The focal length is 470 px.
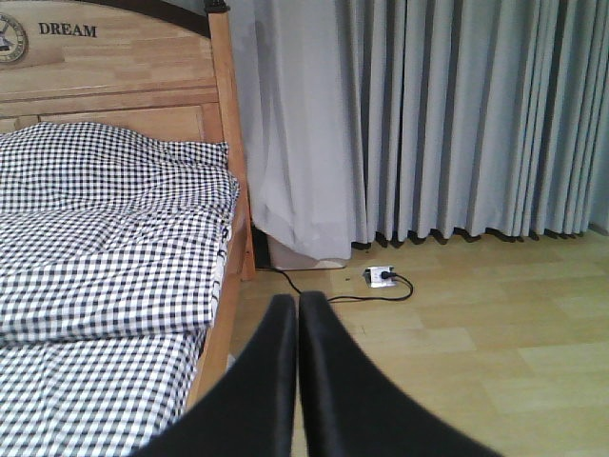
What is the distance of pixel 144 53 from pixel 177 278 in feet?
3.019

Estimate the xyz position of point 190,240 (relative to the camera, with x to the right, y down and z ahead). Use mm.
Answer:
(-221, 69, 1003)

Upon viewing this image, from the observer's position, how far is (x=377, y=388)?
7.8 centimetres

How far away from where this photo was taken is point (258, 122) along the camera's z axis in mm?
1726

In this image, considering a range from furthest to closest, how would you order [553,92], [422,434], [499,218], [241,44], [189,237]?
[499,218], [553,92], [241,44], [189,237], [422,434]

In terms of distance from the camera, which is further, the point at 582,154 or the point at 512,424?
the point at 582,154

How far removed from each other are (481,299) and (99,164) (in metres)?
1.391

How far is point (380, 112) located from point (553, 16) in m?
0.734

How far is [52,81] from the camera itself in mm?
1529

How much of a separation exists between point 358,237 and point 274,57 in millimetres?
856

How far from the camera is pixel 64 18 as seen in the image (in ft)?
4.871

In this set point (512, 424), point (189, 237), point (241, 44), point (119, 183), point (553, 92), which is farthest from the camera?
point (553, 92)

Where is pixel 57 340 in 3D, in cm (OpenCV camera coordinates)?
(-43.5, 24.3, 87.4)

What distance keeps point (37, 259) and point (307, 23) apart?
4.028 ft

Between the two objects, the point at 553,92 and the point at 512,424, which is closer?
the point at 512,424

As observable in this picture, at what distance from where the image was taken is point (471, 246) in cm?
211.7

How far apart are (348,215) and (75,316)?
4.014 ft

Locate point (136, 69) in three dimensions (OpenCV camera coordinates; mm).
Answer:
(-515, -448, 1545)

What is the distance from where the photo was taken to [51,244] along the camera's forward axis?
1032 mm

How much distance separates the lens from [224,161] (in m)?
1.634

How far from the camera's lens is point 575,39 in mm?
1865

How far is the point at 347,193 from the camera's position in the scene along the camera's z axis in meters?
1.882

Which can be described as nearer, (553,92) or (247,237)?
(247,237)
